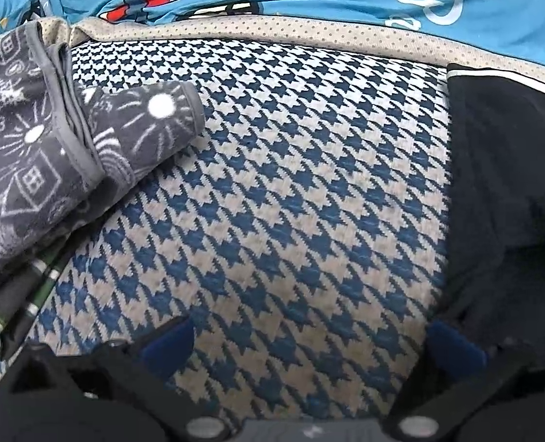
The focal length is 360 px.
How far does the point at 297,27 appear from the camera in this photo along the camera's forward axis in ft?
1.154

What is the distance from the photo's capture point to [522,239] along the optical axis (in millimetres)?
179

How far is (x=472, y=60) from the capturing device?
0.300 meters

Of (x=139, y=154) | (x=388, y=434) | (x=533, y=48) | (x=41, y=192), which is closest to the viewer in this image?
(x=388, y=434)

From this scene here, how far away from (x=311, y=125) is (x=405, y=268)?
13.4 centimetres

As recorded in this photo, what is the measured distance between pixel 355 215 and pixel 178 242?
0.366 feet

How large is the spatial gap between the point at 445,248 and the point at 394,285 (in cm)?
4.3

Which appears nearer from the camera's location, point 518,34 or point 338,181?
point 338,181

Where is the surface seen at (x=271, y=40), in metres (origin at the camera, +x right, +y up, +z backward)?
(-0.005, 0.200, -0.366)

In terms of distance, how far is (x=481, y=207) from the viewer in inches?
7.82

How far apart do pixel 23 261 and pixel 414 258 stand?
0.783 feet

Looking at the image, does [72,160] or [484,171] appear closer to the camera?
[72,160]

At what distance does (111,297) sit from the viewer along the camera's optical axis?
196 millimetres

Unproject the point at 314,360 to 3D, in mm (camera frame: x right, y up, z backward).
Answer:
(20, -69, -171)

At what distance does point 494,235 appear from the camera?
0.185 meters

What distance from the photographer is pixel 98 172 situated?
0.173 meters

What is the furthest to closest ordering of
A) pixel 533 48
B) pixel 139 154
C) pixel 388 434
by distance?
pixel 533 48
pixel 139 154
pixel 388 434

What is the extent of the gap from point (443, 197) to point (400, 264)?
0.061 meters

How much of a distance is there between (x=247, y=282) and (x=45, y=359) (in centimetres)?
13.3

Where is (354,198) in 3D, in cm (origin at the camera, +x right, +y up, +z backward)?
(5.2, 1.5, -22.9)

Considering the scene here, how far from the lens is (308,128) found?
0.270 metres

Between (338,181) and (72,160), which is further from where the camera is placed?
(338,181)

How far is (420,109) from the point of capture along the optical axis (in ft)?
0.895
